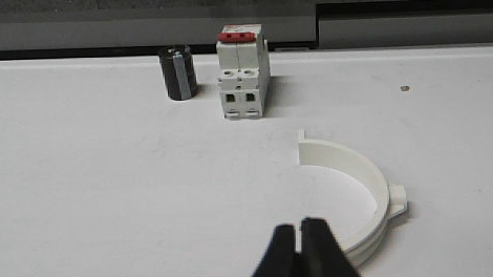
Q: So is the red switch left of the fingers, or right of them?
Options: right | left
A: left
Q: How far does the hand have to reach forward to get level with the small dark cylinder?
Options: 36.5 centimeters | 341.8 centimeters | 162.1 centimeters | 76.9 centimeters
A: 36.5 centimeters
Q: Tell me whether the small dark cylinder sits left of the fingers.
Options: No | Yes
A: Yes
